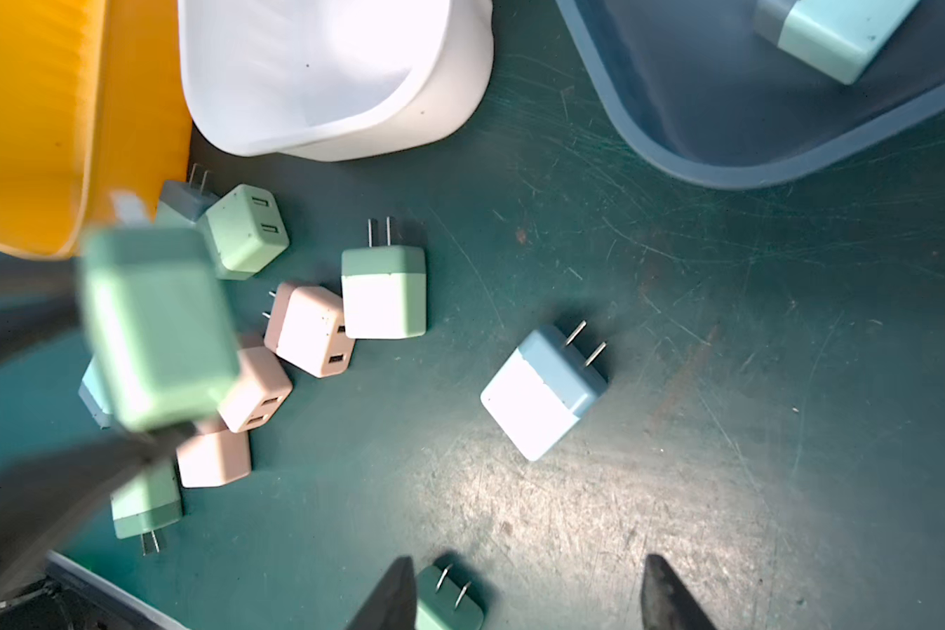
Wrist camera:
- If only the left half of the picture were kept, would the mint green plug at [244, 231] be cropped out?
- no
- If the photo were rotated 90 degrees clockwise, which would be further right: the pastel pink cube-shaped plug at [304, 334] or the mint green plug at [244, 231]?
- the mint green plug
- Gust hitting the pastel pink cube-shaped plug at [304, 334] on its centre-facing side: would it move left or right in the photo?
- left
